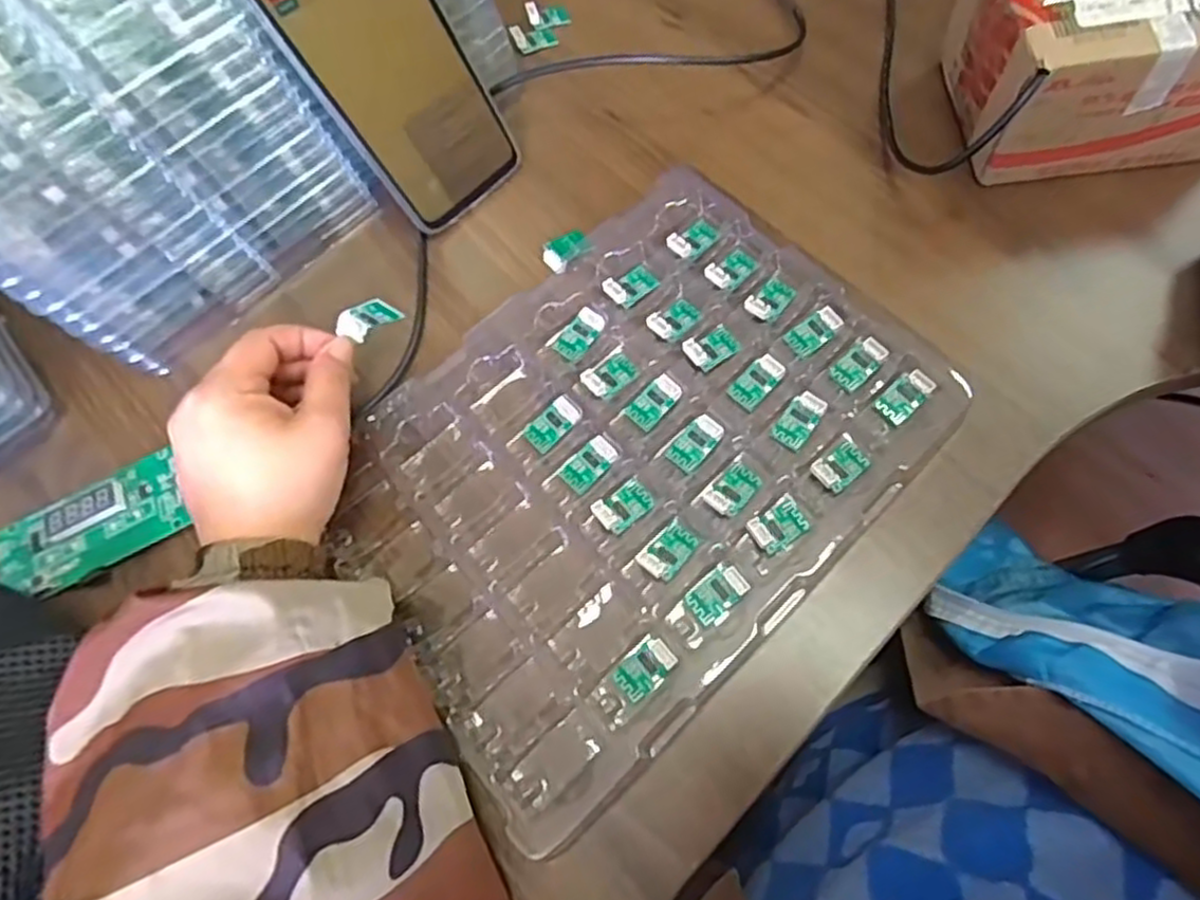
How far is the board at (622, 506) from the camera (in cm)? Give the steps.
Edges: (599, 524), (646, 488)
Real span ≈ 2.8 cm
Span in pixels = sqrt((646 - 599)^2 + (524 - 488)^2) = 59 px
Focal length ≈ 740 px
Distance = focal length * real span / span in pixels = 740 * 2.8 / 59 = 35.1 cm
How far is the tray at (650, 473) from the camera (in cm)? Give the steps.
Edges: (915, 331), (474, 777)
Real span ≈ 30.7 cm
Span in pixels = sqrt((915 - 474)^2 + (777 - 331)^2) = 627 px
Distance = focal length * real span / span in pixels = 740 * 30.7 / 627 = 36.2 cm
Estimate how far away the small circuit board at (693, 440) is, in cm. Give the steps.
Edges: (714, 420), (674, 466)
Real span ≈ 3.1 cm
Span in pixels = sqrt((714 - 674)^2 + (466 - 420)^2) = 61 px
Distance = focal length * real span / span in pixels = 740 * 3.1 / 61 = 37.6 cm
